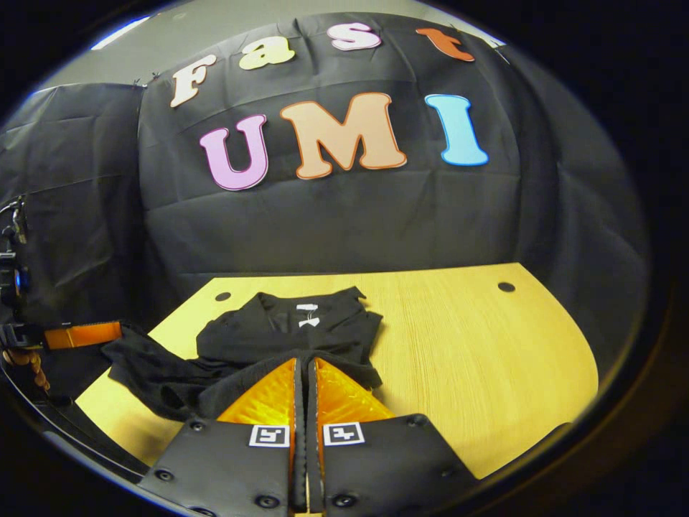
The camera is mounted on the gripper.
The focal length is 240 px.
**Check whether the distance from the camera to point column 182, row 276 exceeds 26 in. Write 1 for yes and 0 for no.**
1

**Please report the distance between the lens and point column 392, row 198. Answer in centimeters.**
70 cm

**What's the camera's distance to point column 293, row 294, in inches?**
25 in

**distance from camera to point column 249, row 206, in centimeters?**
77 cm

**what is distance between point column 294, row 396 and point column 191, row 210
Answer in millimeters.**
958 mm

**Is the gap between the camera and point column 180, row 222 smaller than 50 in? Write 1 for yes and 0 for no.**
1

